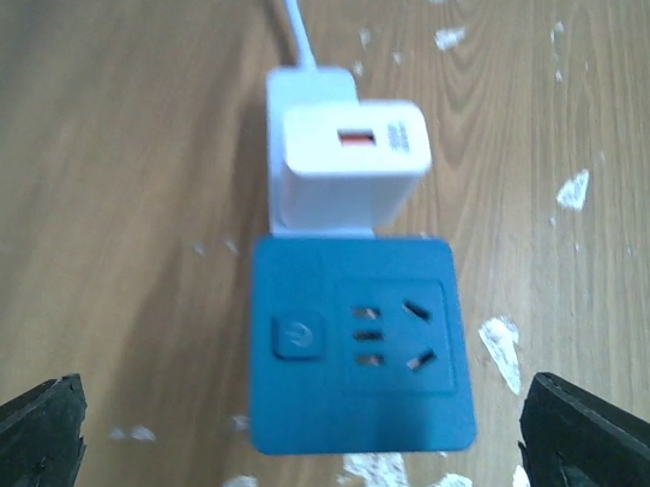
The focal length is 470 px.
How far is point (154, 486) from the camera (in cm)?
18.7
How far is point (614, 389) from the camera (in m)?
0.210
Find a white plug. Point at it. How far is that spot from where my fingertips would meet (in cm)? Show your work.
Where the fingertips would meet: pixel (301, 406), depth ≈ 9.5 cm
White plug: pixel (356, 157), depth ≈ 15.8 cm
Forward = object depth − fingertip depth = 15.8 − 9.5 = 6.3 cm
Right of the fingertips ≈ 1.9 cm
Down from the fingertips ≈ -6.1 cm
Distance = √(forward² + right² + down²) = √(6.3² + 1.9² + (-6.1)²) = 9.0 cm
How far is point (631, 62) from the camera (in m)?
0.284
